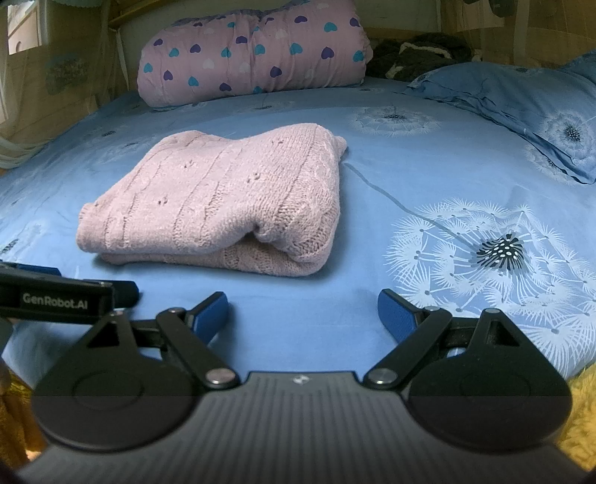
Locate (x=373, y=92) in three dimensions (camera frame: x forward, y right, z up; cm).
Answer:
(76.6, 22.3, 42.7)

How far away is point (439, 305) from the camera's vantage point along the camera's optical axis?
0.135 metres

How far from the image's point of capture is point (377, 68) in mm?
1042

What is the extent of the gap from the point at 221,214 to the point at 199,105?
0.870 metres

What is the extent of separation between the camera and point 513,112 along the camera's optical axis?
15.60 inches

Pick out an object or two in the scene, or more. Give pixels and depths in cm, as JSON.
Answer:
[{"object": "blue pillow", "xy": [522, 108], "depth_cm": 38.1}]

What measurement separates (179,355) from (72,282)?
10.4 cm

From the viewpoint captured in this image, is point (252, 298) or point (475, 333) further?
point (252, 298)

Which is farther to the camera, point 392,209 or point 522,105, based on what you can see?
point 522,105

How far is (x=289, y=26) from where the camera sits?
71.7 centimetres

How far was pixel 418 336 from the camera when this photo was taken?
72mm

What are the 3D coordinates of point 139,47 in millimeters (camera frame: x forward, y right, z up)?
(1178, -974, 1096)

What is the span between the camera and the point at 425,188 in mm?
250

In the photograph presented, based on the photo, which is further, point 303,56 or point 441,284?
point 303,56

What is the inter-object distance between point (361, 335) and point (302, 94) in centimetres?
80.6

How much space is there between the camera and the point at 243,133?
0.456 m

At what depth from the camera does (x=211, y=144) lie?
29.4cm

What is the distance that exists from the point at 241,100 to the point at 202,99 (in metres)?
0.184
